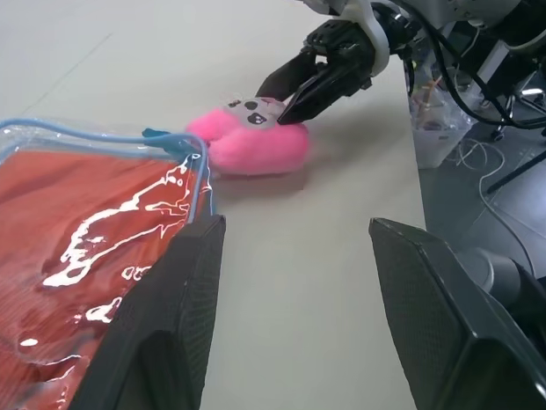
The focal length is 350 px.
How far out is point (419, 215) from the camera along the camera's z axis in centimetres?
30.1

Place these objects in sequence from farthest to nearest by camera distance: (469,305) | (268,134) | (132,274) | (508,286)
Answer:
1. (508,286)
2. (268,134)
3. (132,274)
4. (469,305)

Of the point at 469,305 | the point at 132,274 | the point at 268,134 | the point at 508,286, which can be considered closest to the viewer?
the point at 469,305

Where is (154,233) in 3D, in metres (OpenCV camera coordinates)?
(-0.076, 0.018, 0.221)

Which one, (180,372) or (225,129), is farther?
(225,129)

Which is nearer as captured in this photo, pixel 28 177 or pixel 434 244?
pixel 434 244

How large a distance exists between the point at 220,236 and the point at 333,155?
0.860 feet

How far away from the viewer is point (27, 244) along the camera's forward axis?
0.682ft

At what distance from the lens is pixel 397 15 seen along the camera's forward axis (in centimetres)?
29.7

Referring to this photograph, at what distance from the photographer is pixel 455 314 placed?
0.198 ft

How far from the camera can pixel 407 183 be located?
1.065 feet

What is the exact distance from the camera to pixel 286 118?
0.29 metres

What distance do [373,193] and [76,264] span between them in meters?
0.24

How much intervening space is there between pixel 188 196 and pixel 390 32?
0.730ft

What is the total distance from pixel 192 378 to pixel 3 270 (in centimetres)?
19.2

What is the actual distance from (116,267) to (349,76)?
0.23 meters

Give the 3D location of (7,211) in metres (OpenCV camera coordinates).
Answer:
(-0.170, 0.004, 0.220)

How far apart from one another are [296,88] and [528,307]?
1.134 feet

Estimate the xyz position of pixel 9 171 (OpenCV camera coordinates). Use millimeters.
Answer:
(-181, -23, 236)

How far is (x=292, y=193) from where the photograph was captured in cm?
30.3

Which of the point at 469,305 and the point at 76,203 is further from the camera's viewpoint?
the point at 76,203

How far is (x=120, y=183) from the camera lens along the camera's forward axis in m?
0.24

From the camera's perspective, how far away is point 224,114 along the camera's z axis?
291mm
